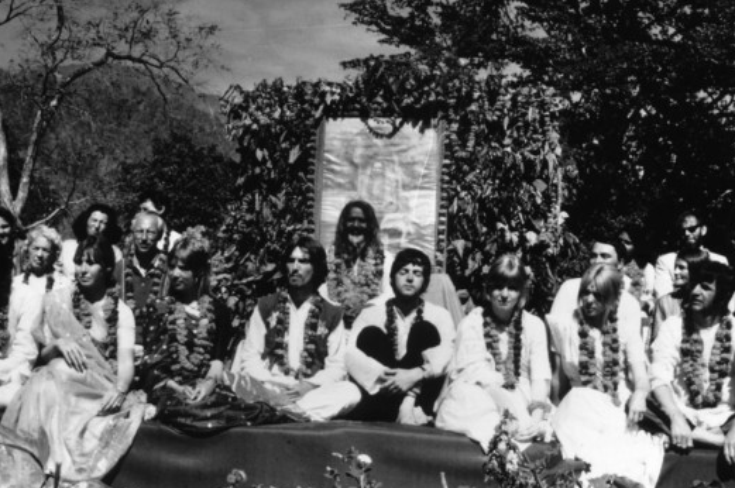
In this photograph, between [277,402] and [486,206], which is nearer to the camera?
[277,402]

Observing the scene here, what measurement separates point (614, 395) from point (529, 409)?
43 cm

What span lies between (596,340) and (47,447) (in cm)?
277

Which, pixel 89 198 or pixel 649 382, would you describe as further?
pixel 89 198

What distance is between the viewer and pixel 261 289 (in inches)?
292

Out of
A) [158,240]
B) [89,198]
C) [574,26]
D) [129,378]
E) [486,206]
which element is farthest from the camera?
[89,198]

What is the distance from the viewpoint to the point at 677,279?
196 inches

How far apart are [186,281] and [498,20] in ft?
43.5

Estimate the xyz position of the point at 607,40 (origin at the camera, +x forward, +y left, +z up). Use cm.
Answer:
(1604, -405, 345)

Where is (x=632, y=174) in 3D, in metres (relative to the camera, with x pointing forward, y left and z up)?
(15.66, -4.39, 1.15)

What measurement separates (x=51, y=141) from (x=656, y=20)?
16.9 m

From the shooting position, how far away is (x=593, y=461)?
4370 mm

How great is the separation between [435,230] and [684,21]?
10.7m

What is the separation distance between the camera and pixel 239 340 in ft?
19.6

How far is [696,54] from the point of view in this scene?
1485 centimetres

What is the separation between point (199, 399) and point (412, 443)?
1.07m

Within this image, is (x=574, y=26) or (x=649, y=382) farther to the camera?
(x=574, y=26)

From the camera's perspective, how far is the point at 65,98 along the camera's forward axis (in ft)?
59.2

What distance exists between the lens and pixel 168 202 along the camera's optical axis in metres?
7.20

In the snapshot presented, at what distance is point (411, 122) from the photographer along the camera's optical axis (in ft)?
23.3

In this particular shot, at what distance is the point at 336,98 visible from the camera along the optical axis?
7176 mm

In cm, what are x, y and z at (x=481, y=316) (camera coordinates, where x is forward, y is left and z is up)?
(497, -60, -38)

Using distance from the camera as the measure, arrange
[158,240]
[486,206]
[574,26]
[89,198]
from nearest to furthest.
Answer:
[158,240], [486,206], [574,26], [89,198]
